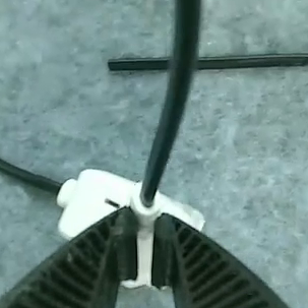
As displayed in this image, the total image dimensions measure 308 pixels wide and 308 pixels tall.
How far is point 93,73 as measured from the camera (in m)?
0.193

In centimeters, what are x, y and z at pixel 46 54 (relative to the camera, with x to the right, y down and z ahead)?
(-4.6, -4.3, 20.0)

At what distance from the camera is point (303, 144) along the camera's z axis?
0.554ft

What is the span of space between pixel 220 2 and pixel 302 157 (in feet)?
0.229

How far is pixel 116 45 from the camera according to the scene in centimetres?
19.2

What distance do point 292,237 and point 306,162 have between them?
28mm

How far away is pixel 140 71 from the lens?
18.8 centimetres

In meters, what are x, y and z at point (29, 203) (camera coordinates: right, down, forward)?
(-0.052, 0.021, 0.196)

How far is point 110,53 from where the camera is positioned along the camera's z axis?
0.192m

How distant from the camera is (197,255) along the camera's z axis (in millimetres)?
111

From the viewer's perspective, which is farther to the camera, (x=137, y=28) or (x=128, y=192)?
(x=137, y=28)

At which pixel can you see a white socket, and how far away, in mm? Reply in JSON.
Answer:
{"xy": [83, 199], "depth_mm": 171}

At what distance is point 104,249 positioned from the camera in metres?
0.111

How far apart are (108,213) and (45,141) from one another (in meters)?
0.049

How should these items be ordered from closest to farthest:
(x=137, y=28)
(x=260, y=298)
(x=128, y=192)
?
(x=260, y=298) → (x=128, y=192) → (x=137, y=28)

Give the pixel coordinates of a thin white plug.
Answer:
(143, 254)

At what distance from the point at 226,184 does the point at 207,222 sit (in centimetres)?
1.6

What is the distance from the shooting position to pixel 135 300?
180 mm
